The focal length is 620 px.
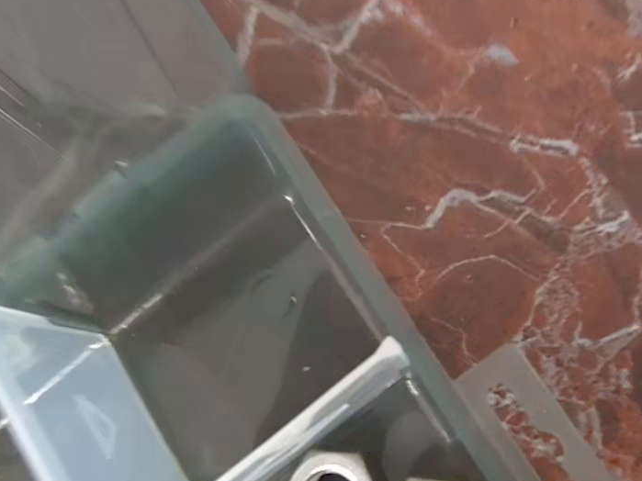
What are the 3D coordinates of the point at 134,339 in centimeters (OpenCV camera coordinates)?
(-5.4, 2.8, 18.6)

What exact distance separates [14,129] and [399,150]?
126 millimetres

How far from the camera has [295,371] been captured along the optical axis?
0.173 meters

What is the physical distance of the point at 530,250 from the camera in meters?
0.170

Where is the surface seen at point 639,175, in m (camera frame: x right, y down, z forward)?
(0.088, -0.016, 0.167)

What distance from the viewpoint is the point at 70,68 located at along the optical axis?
216mm

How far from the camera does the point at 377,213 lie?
0.597 feet

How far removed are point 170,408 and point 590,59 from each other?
152mm

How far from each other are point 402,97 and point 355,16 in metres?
0.029

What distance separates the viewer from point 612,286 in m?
0.162

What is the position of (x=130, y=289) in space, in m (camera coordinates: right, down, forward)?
(-0.053, 0.014, 0.181)

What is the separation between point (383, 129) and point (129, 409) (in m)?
0.103

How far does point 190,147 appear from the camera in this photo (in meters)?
0.146

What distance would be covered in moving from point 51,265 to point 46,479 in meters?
0.050

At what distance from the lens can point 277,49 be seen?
202 millimetres

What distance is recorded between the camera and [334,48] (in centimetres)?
19.8

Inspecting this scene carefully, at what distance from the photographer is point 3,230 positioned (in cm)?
20.9
